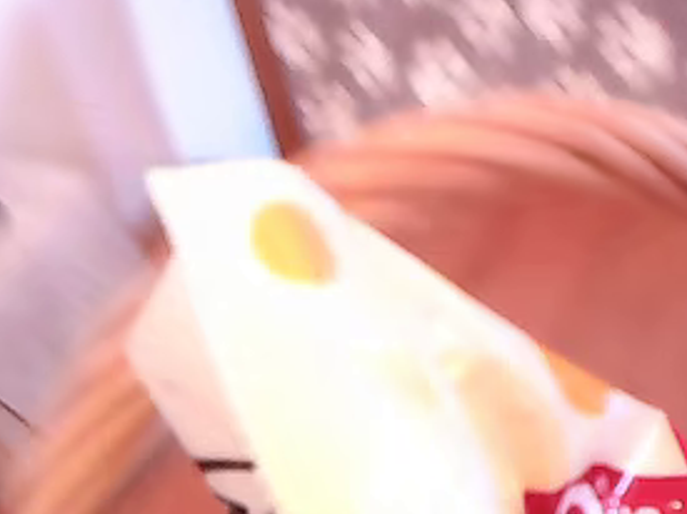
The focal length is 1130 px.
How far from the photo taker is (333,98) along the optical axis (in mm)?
631

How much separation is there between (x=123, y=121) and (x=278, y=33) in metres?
0.10

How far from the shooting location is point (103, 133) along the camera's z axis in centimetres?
63.3

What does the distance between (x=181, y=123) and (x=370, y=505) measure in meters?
0.60

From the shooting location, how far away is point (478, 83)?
0.57 meters

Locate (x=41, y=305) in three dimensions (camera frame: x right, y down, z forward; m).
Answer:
(-0.114, 0.019, 0.444)

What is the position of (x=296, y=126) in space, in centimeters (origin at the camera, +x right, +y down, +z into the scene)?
(-2.6, -7.4, 66.3)

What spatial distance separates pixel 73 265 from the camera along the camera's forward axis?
1.487 feet

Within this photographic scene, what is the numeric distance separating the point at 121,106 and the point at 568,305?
27.7 centimetres

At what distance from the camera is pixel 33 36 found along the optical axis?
590 millimetres

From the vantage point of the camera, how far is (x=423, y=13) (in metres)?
0.57

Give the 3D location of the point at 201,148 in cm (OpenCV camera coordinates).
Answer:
(-8.3, -6.3, 69.0)

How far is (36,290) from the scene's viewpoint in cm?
44.2

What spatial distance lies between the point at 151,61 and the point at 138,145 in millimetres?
46

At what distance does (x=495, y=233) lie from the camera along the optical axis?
22.47 inches

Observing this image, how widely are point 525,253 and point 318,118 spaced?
160 millimetres

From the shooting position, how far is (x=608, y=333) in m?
0.48

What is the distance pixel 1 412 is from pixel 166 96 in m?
0.27
